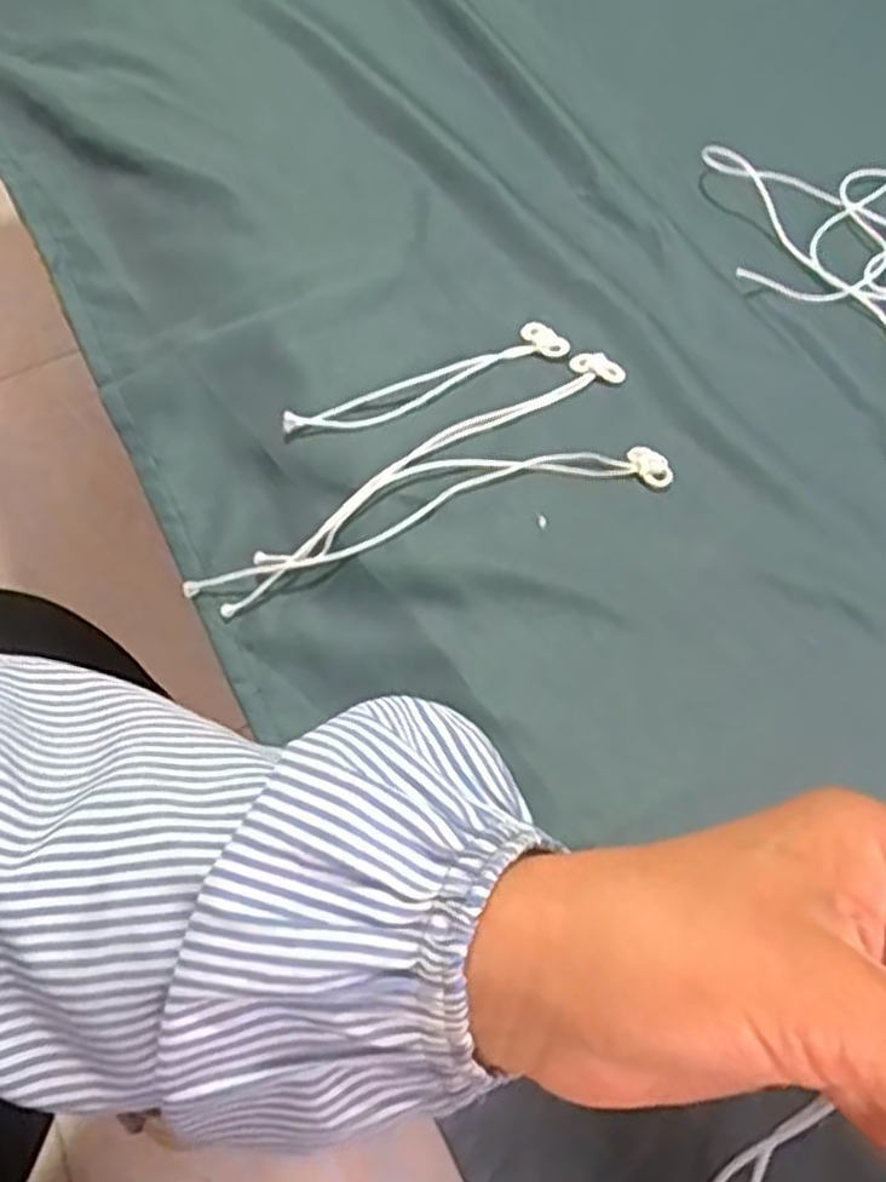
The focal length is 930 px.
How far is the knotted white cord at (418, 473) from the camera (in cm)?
37.8
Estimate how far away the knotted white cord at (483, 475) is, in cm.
36.9
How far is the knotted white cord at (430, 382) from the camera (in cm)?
39.3
